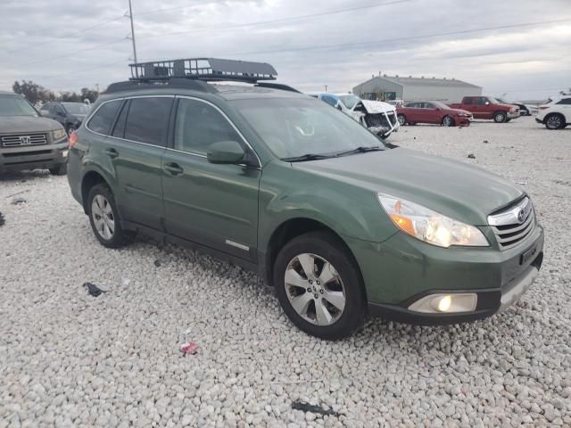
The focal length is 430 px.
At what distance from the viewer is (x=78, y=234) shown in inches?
219

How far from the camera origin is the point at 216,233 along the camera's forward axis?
3.63 meters

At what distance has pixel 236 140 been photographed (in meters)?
3.44

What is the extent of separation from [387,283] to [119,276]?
2786mm

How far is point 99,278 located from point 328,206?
2.61m

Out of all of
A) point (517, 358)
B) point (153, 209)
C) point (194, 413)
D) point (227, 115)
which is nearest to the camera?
point (194, 413)

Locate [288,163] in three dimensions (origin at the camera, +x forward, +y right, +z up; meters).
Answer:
(3.23, 0.02, 0.38)

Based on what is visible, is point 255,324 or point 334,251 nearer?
point 334,251

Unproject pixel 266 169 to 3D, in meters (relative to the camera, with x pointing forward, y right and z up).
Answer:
(3.23, -0.14, 0.33)

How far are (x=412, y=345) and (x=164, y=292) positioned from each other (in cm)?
218

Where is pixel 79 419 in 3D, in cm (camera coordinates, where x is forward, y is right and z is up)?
(238, -114, -114)

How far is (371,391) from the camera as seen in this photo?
2.62m

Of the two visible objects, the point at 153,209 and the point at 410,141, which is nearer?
the point at 153,209

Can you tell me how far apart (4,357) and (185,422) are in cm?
150

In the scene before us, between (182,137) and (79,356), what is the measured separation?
198cm

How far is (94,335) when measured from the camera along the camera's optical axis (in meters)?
3.20

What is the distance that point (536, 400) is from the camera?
2.51 meters

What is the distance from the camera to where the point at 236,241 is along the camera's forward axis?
3.49 m

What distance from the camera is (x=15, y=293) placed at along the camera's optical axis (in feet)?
12.8

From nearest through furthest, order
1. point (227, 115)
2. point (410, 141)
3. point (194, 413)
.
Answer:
point (194, 413) → point (227, 115) → point (410, 141)

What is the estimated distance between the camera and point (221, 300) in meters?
3.75

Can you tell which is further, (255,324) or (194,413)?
(255,324)

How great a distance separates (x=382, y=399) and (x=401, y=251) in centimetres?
89
